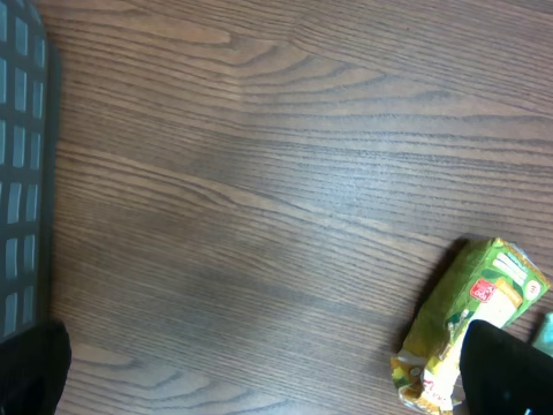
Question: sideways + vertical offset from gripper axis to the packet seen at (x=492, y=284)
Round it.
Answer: Move the gripper 0.17 m to the right and 0.09 m down.

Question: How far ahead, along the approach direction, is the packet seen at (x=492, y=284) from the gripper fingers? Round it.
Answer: Roughly 0.14 m.

